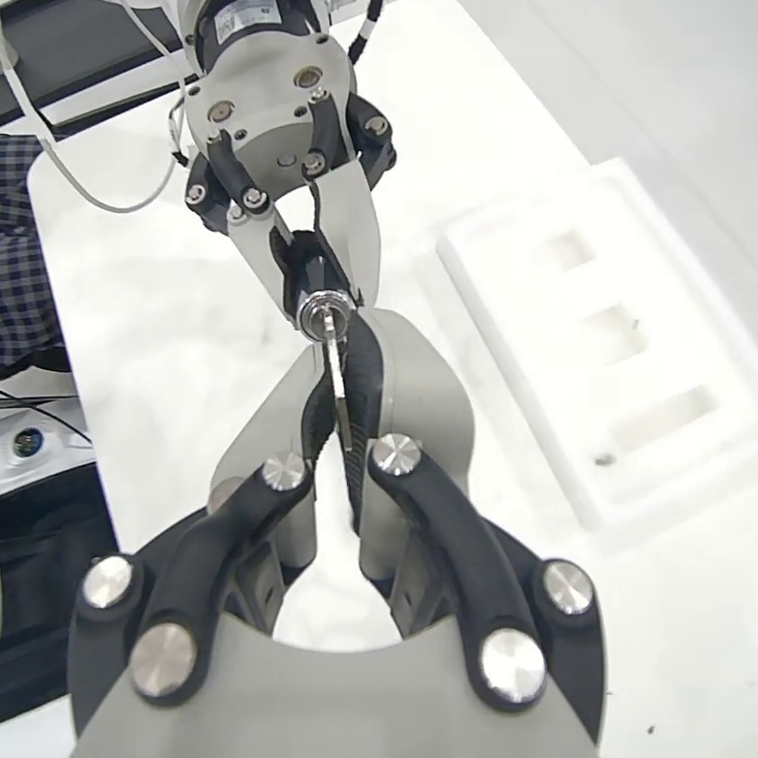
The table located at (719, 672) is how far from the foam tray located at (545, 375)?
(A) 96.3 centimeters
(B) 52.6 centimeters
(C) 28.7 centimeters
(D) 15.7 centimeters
(C)
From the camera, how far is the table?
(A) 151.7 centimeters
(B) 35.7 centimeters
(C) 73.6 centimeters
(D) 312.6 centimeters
(B)
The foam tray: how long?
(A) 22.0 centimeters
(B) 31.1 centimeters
(B)
